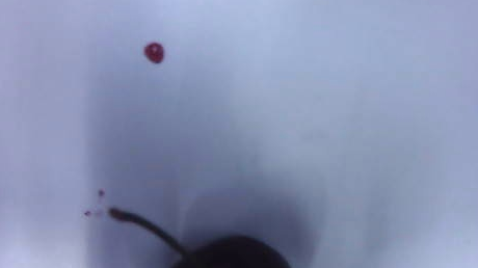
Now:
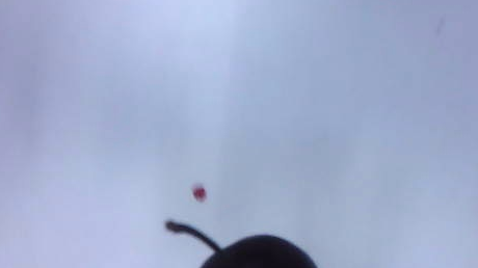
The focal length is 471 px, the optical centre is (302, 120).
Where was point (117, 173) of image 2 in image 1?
[32, 23]
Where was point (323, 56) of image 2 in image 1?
out of view
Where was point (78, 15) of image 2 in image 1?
out of view
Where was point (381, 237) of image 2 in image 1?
[414, 125]
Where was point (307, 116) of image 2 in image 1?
out of view
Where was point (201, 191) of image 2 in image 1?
[157, 53]
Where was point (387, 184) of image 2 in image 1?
[424, 49]
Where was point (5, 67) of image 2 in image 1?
out of view
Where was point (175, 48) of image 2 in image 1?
out of view
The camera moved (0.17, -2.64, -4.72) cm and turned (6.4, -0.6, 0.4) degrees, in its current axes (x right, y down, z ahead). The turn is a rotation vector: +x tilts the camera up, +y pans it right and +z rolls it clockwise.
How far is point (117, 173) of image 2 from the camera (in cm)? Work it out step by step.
In image 1: (32, 23)
Lens distortion: small
Without the rotation = (32, 23) rotated by (-6.4, 0.6, -0.4) degrees = (42, 79)
Shift in y = 79 - 173 = -94 px
Pixels from centre = 79 - 120 = -41 px
Depth = (focal length · move down - pixels from centre · move ahead) / shift = (471 · (-2.64) - (-41) · (-4.72)) / (-94) = (-1243.44 - 193.52) / (-94) = -1436.96 / (-94) = 15.3 cm
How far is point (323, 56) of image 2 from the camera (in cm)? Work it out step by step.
In image 1: out of view, so can't triangulate
Estimated depth ≈ 15.7 cm
